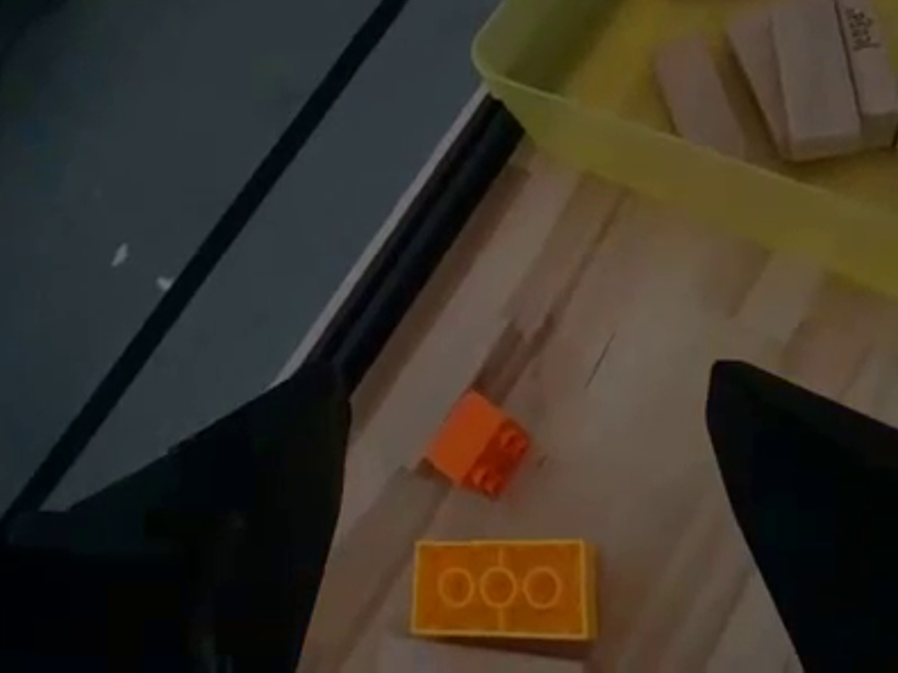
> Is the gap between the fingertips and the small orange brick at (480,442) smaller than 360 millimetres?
yes
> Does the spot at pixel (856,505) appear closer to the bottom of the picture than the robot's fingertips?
yes
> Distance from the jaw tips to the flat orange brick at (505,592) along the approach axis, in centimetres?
10.8 centimetres
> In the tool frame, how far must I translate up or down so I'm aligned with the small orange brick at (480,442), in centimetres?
down by 10.0 centimetres
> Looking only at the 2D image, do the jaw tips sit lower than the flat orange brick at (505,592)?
no
